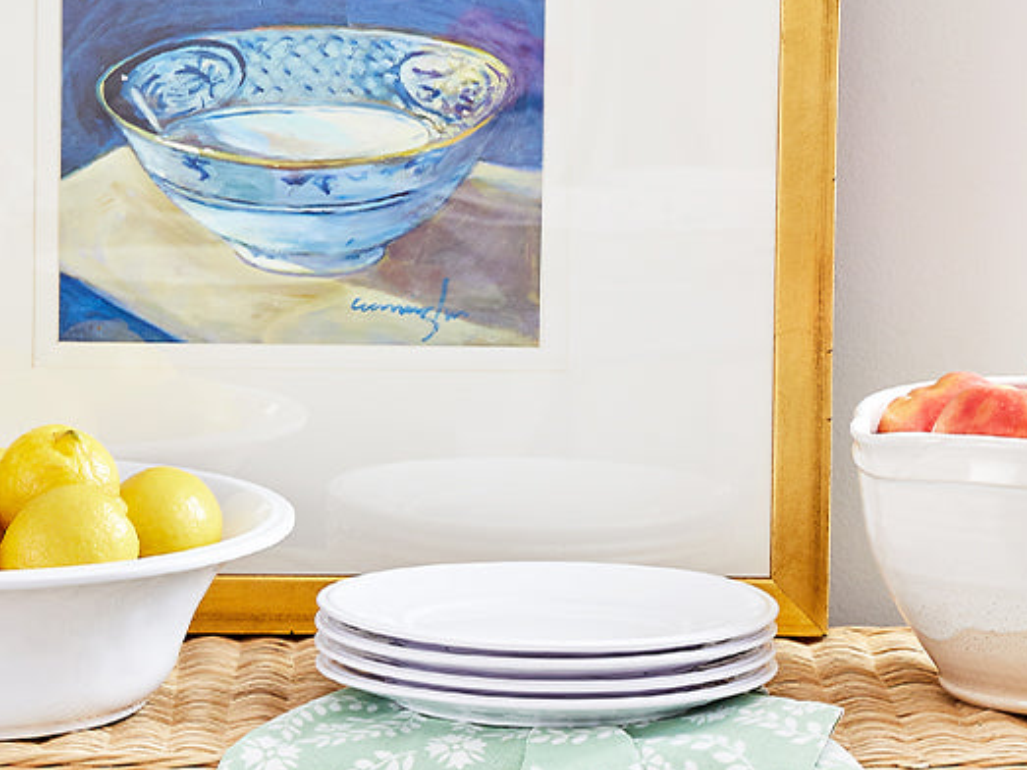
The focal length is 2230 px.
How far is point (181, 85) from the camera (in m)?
1.487
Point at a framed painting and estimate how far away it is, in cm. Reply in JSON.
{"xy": [315, 50], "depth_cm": 148.7}
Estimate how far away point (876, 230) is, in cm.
158.2
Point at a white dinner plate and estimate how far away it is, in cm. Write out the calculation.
Location: (540, 706)
Edges: (321, 670), (764, 682)
Apparent size = √((764 − 321)² + (682 − 670)²) = 443 px
True size ≈ 24.9 cm
Distance from the camera = focal length × true size / apparent size = 2230 × 24.9 / 443 = 125.3 cm
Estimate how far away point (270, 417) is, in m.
1.498
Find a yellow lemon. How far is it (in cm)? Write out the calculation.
Location: (69, 529)
Edges: (2, 541), (130, 521)
Apparent size = √((130 − 2)² + (541 − 521)²) = 130 px
True size ≈ 7.2 cm
Distance from the camera = focal length × true size / apparent size = 2230 × 7.2 / 130 = 123.5 cm
